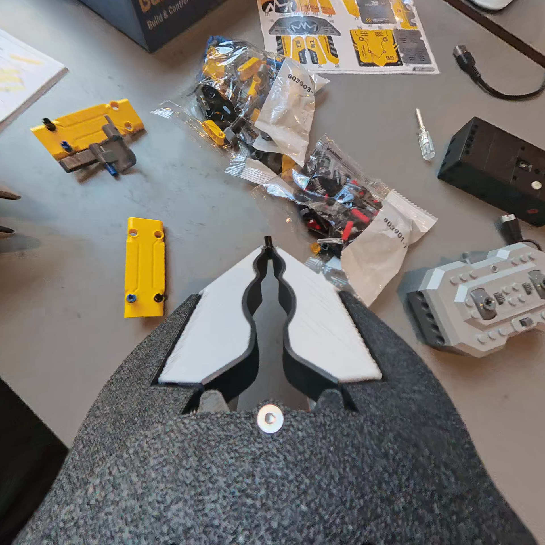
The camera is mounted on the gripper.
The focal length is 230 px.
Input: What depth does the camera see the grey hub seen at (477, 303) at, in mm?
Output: 151 millimetres
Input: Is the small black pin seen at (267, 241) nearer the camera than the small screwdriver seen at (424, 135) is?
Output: yes
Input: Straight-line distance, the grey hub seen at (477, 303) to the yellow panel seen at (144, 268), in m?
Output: 0.227 metres
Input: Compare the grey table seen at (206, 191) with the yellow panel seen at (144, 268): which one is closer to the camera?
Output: the yellow panel
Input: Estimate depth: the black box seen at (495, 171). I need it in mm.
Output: 196 millimetres
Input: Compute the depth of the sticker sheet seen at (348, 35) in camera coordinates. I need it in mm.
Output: 254 millimetres
